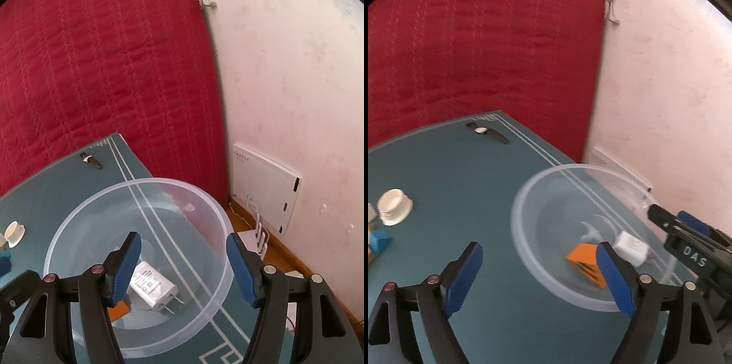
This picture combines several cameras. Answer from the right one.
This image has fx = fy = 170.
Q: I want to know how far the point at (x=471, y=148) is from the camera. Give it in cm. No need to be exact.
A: I'd say 35 cm.
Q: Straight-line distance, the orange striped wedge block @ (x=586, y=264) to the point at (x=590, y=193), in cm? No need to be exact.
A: Approximately 14 cm.
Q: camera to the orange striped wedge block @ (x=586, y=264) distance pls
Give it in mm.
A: Approximately 166 mm.
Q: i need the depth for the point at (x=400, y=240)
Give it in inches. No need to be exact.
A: That's 6 in.
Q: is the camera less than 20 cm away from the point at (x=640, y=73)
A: no
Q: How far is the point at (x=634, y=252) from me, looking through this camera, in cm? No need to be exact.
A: That's 18 cm.
